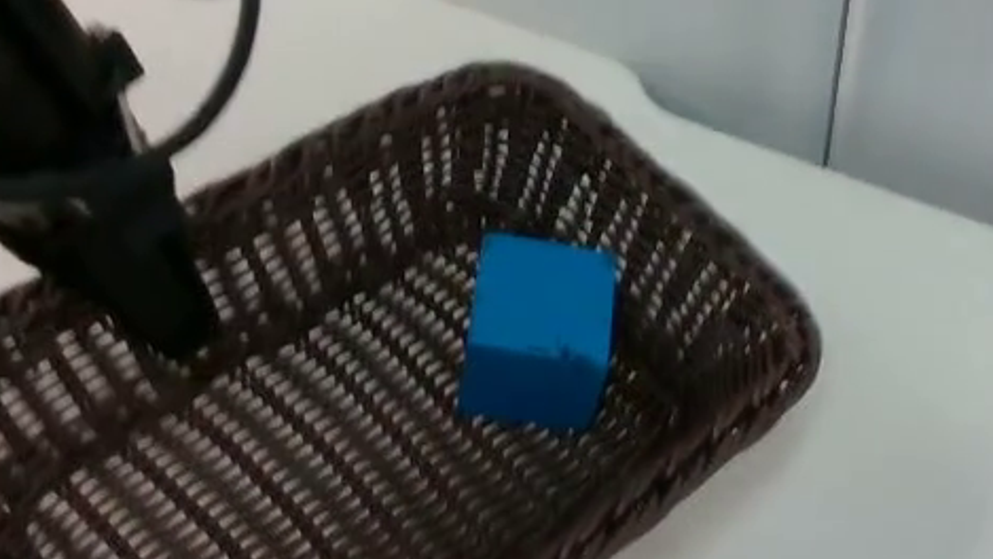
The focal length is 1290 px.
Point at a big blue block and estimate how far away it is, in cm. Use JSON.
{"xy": [540, 335], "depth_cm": 53.7}
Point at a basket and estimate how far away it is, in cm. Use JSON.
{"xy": [248, 553], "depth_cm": 52.0}
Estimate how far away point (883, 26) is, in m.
0.653
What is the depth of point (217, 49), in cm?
77.4
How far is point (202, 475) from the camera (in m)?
0.544
